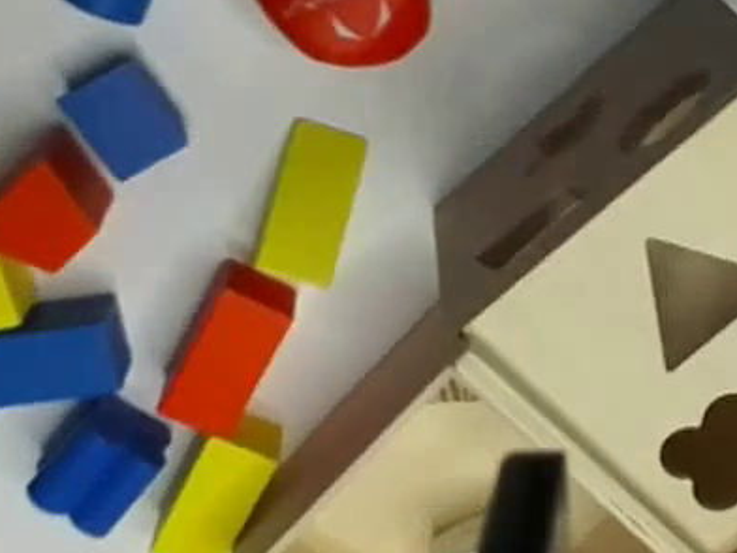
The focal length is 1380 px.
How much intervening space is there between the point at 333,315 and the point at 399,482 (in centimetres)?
7.7

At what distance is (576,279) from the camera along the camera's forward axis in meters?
0.423

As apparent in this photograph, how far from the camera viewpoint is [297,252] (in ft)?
1.803

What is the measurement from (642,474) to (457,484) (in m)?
0.160

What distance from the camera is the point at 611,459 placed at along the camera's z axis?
442mm

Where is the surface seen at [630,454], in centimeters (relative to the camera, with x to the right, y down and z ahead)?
(8.4, 5.8, 44.2)

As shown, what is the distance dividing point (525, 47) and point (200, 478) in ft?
0.702

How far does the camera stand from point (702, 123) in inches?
15.95

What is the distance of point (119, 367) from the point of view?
559 millimetres

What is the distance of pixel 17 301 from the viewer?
1.808 feet

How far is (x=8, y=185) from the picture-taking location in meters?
0.527

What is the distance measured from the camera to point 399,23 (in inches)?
19.31

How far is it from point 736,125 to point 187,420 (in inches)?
10.22

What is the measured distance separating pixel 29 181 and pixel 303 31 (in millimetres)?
112

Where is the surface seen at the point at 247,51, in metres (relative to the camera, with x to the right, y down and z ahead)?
(-0.042, -0.083, 0.538)

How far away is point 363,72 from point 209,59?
5.5cm

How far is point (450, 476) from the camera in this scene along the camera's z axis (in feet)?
1.943

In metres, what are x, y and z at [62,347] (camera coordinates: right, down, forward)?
(-0.110, 0.027, 0.551)
